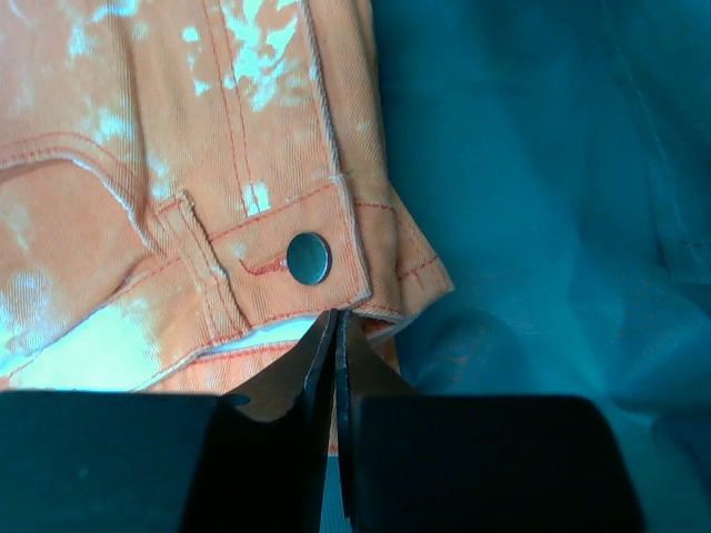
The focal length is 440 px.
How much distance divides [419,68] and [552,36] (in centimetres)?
5.8

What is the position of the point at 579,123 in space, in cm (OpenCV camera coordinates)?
(9.0, -6.0, 17.3)

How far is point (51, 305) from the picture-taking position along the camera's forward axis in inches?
6.76

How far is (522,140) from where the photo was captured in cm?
18.9

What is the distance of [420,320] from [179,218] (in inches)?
4.55

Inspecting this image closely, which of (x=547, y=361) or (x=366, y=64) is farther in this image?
(x=547, y=361)

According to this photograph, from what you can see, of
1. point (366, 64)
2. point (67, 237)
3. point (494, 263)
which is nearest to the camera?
point (366, 64)

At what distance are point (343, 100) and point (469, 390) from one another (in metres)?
0.14

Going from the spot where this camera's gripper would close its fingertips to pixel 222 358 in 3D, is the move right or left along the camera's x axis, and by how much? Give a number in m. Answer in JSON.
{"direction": "left", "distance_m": 0.043}

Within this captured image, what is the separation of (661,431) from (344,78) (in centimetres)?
19.7

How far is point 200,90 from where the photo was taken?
0.15 m

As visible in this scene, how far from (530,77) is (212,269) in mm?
152

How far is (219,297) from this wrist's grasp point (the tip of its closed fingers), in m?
0.05

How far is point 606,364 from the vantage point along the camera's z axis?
0.20 meters

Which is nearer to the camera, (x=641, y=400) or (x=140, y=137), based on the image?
(x=140, y=137)

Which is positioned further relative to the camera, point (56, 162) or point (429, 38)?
point (429, 38)

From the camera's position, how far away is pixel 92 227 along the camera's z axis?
6.69 inches

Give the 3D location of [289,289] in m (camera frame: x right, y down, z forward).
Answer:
(-0.023, 0.006, 0.152)

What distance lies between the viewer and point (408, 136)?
0.20 metres

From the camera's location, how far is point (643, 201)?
0.519 feet

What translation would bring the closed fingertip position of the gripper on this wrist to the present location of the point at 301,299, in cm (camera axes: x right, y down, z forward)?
(-1.2, -0.8, 0.1)

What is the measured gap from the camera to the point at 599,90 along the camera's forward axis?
163mm

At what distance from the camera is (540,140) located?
0.607ft

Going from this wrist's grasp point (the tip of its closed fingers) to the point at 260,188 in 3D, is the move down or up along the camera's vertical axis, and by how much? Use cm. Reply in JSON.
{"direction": "up", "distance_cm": 4.6}

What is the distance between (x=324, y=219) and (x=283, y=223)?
0.053 feet

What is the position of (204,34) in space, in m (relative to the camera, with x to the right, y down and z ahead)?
(-0.053, -0.084, 0.152)

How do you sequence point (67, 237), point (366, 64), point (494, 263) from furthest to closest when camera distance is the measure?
1. point (494, 263)
2. point (67, 237)
3. point (366, 64)
